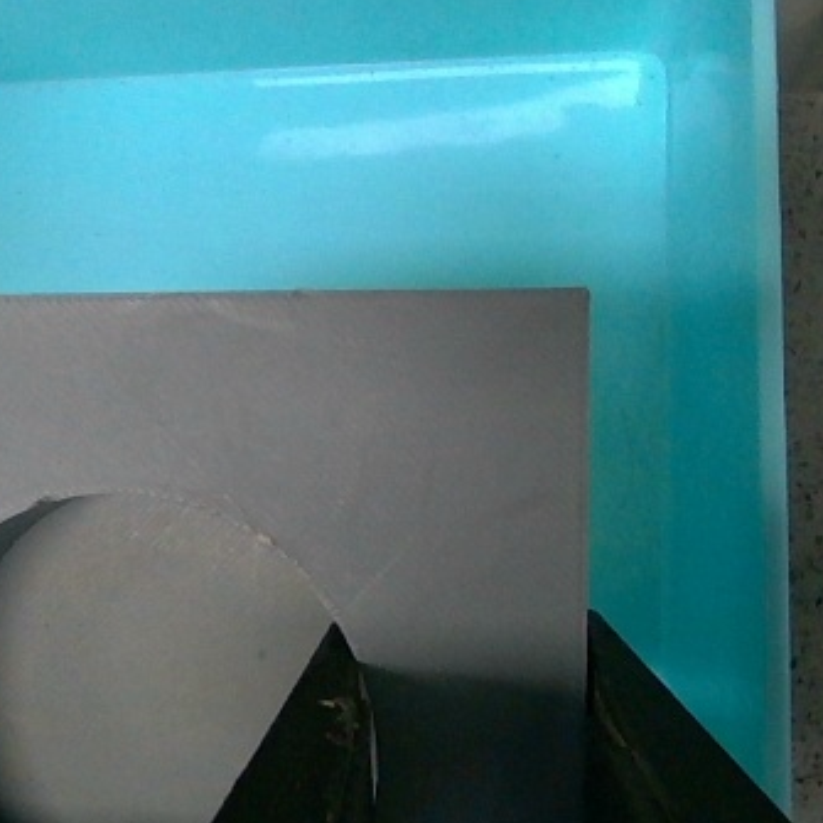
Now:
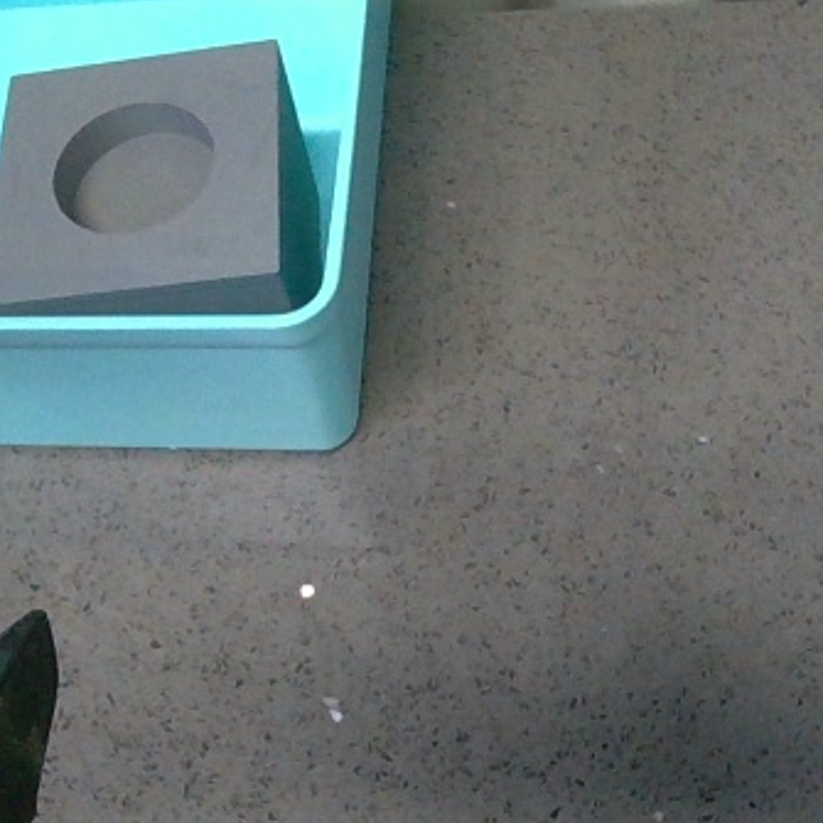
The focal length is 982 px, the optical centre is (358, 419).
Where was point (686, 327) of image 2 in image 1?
out of view
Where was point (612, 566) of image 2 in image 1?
out of view
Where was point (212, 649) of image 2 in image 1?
out of view
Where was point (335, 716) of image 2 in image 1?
out of view
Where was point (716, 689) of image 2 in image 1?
out of view
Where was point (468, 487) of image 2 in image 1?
out of view
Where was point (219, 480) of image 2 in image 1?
out of view
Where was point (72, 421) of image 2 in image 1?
out of view
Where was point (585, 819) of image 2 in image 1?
out of view
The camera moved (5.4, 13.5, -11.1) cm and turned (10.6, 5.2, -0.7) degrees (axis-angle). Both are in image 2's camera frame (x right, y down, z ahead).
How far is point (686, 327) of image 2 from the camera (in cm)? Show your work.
Same point in image 1: out of view, so can't triangulate
Depth: about 33.7 cm
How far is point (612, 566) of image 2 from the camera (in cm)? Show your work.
Same point in image 1: out of view, so can't triangulate
Depth: about 30.5 cm
